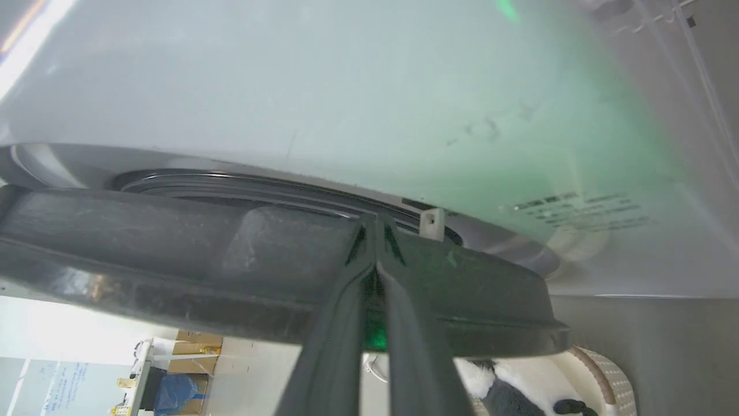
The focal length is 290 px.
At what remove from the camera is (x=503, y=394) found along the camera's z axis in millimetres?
417

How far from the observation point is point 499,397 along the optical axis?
420 millimetres

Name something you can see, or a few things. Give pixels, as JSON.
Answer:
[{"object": "large white front-loading washing machine", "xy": [347, 103]}]
